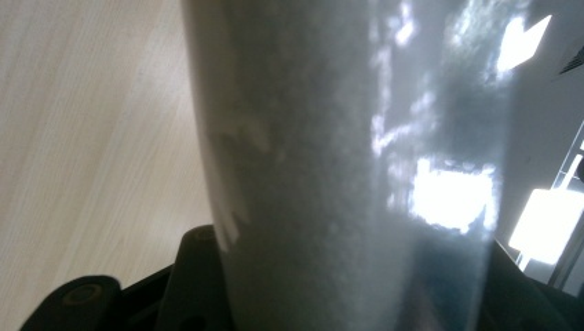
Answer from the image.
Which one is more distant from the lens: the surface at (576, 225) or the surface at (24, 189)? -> surface at (576, 225)
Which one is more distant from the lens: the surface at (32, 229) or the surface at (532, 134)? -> surface at (532, 134)
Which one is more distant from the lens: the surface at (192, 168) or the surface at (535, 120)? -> surface at (535, 120)
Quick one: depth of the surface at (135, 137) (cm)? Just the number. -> 25.5
